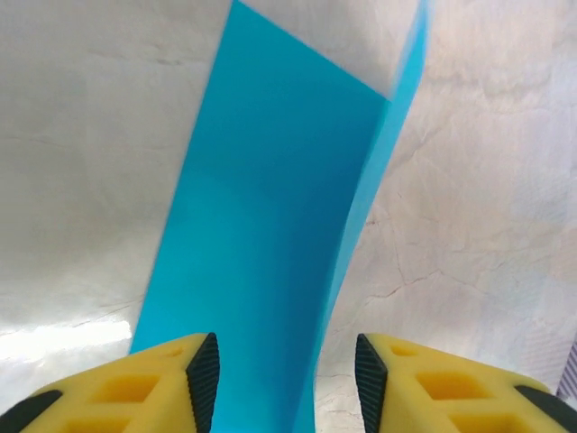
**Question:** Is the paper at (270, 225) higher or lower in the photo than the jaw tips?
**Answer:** higher

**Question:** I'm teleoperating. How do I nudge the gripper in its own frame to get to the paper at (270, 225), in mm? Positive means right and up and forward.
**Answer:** (-6, +2, +68)

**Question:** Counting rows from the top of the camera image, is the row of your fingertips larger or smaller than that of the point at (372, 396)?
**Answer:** smaller

